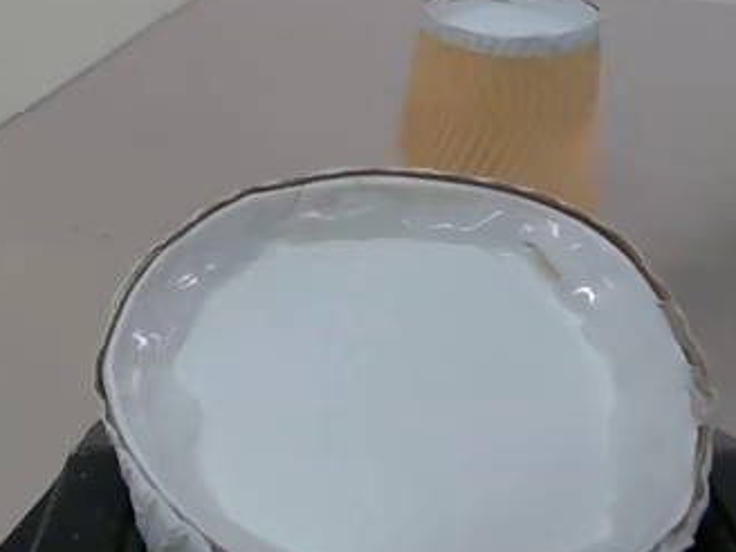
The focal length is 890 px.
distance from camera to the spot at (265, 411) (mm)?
75 millimetres

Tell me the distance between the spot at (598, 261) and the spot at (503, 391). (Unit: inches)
0.8 inches

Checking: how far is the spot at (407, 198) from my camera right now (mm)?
95 millimetres

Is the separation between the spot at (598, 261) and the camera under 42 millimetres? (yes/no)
no

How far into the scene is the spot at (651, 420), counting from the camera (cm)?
7.5 centimetres

